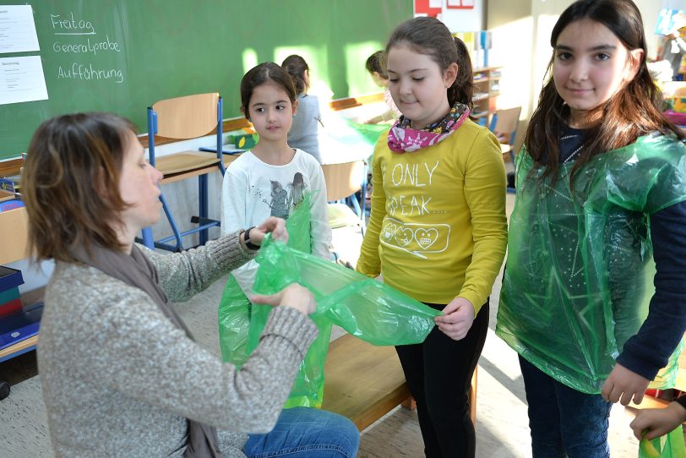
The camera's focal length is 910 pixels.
For my lab report, what is the width of the blue chair near x=185, y=161? Reply in plain English.
=> The blue chair near x=185, y=161 is roughly 0.33 m across.
What's the depth of the blue chair frame near x=201, y=193 in this frame? Reply in plain English.
=> The blue chair frame near x=201, y=193 sits 4.56 m from the camera.
Is the yellow sweater near x=438, y=218 small enough across to fit a 0.3 m opening?
=> no
Estimate how far from the lens the blue chair near x=185, y=161 is. Reply in plain English.
=> The photo places the blue chair near x=185, y=161 at a depth of 4.20 m.
